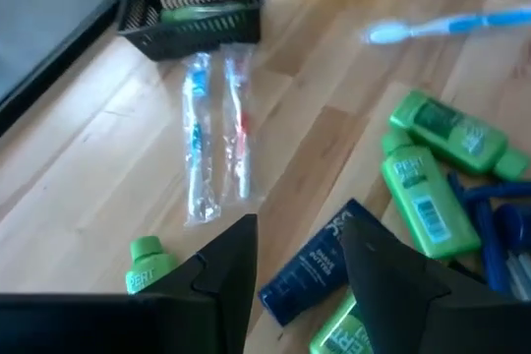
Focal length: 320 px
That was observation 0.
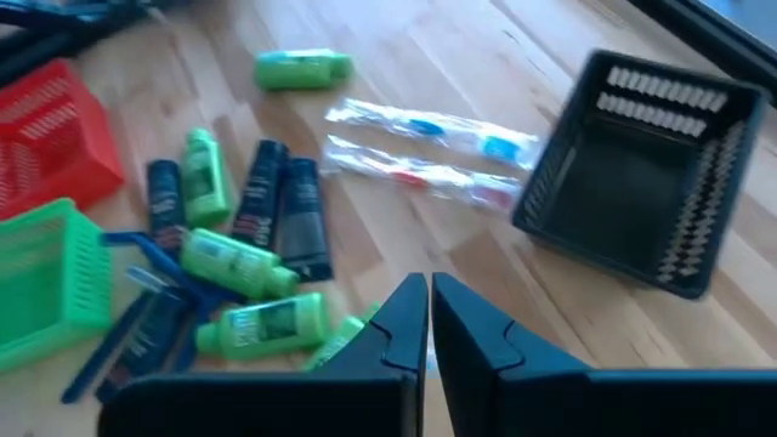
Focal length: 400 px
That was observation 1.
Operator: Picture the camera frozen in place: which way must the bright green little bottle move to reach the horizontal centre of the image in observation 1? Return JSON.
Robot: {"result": "right"}
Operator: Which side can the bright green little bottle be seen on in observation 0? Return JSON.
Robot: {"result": "right"}
